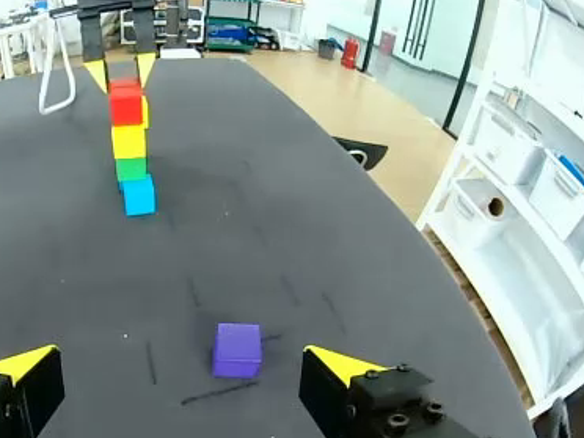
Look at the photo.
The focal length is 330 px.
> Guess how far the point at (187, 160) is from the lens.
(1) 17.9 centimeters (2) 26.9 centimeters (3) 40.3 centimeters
3
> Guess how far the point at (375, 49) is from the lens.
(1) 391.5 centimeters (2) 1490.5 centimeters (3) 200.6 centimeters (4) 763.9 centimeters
1
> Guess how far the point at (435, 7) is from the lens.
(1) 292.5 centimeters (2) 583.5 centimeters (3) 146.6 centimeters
1
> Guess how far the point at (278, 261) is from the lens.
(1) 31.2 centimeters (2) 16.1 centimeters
1
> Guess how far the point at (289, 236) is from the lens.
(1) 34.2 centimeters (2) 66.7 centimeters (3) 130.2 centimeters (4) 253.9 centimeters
1
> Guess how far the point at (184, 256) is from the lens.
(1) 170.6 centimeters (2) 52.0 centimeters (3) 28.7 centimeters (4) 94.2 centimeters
3
